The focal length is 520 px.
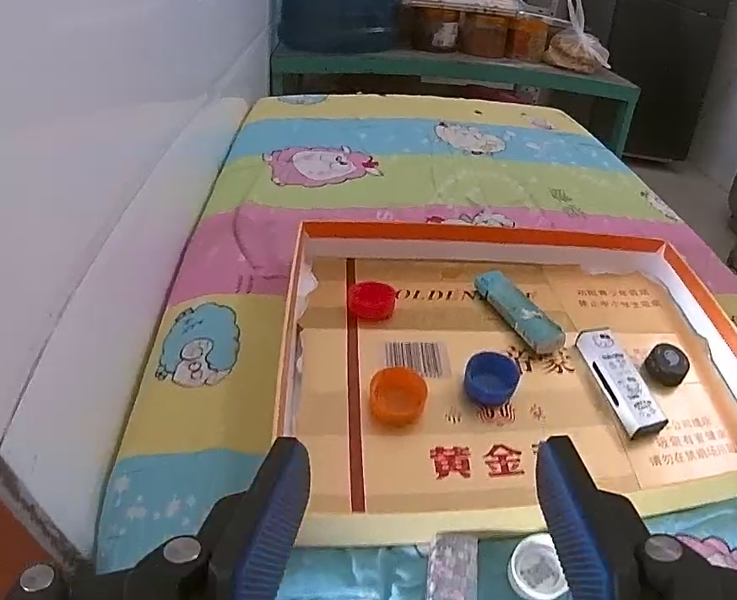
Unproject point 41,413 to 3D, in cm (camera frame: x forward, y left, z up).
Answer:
(18.6, 14.1, -4.7)

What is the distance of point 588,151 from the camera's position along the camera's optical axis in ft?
2.082

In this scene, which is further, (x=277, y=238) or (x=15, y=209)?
(x=277, y=238)

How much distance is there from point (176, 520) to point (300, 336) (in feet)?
0.433

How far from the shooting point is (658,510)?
216 mm

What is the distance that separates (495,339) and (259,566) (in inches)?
9.95

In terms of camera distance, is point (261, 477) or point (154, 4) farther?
point (154, 4)

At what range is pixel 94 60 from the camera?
22.3 cm

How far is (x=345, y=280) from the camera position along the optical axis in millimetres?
365

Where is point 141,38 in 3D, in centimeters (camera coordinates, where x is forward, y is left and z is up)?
(28.2, 15.0, 16.7)

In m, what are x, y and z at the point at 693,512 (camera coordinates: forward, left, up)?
(0.220, -0.171, -0.114)

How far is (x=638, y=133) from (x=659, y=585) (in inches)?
92.87

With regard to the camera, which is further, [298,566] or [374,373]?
[374,373]

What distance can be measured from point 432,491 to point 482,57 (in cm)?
103.8

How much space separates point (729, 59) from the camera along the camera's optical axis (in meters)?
1.748

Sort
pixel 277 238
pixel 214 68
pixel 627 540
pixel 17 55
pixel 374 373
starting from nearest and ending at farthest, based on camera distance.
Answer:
pixel 627 540
pixel 17 55
pixel 374 373
pixel 277 238
pixel 214 68

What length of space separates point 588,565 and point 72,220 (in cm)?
24.8

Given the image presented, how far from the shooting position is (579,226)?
0.455 metres

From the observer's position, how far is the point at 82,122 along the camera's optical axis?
221 millimetres

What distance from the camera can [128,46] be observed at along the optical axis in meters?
0.265

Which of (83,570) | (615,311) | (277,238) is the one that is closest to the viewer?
(83,570)

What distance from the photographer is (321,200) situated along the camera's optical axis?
469 millimetres

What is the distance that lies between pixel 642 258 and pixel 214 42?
462mm
